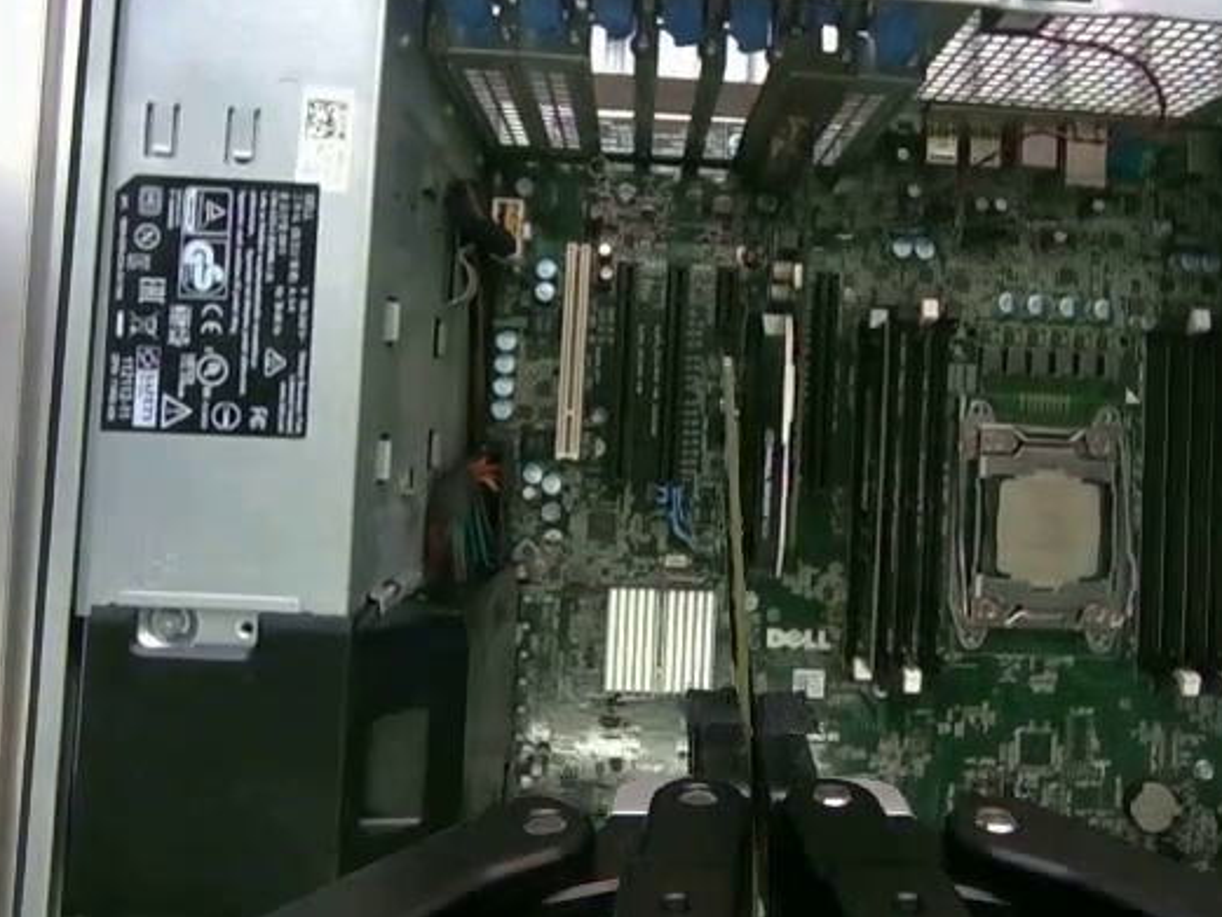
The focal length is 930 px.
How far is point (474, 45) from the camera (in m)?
0.273
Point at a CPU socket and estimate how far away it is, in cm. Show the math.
Location: (1044, 521)
Endpoints: (1040, 629), (1047, 428)
Size in pixels = sqrt((1047 - 1040)^2 + (629 - 428)^2) = 201 px
Physical size: about 8.3 cm
Distance = focal length * physical size / size in pixels = 930 * 8.3 / 201 = 38.4 cm
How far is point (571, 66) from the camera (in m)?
0.282
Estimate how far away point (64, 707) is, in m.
0.222
